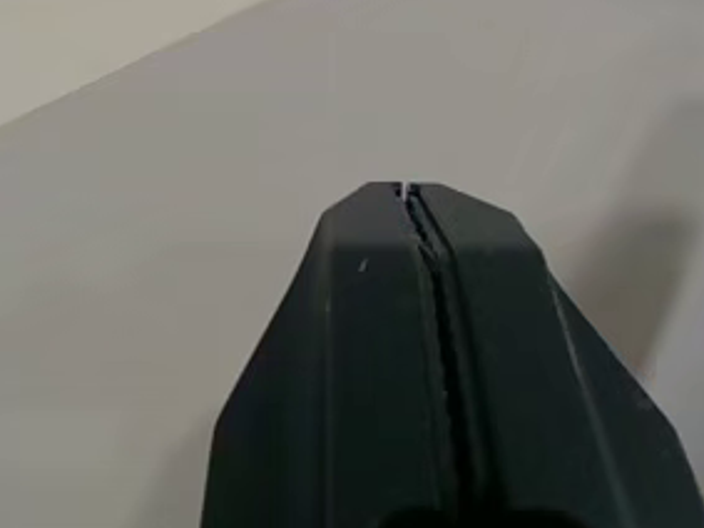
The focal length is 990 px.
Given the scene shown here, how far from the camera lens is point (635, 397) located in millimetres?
70

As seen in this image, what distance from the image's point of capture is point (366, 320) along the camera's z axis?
69mm

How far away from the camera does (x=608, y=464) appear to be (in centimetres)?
6.3

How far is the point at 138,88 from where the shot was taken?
251 mm

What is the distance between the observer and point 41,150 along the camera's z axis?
22.7cm

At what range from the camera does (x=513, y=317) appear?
0.230 feet

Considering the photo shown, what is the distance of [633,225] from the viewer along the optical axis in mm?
194

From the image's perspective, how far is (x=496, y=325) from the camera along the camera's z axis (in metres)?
0.069

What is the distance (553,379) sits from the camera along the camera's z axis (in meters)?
0.067

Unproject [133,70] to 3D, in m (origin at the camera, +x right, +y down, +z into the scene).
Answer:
(-0.059, -0.052, 0.258)
